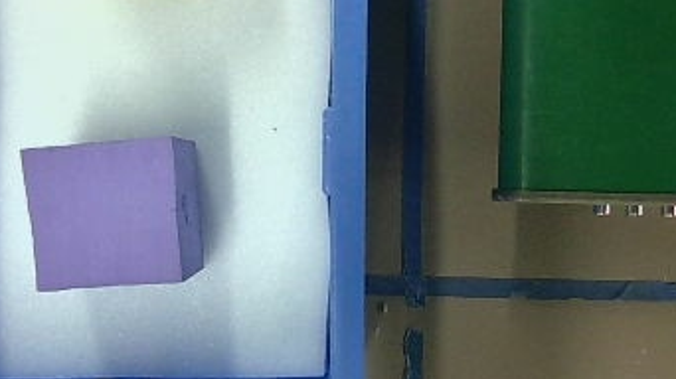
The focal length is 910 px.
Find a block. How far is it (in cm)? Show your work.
Position in the image: (113, 206)
Edge pixels: (108, 143), (118, 285)
Apparent span = √((118 − 108)² + (285 − 143)²) = 142 px
Actual span ≈ 5.6 cm
Distance = focal length × actual span / apparent span = 910 × 5.6 / 142 = 35.9 cm
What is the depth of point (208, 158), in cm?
42.0
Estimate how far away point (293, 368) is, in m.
0.420
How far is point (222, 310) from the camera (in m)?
0.420
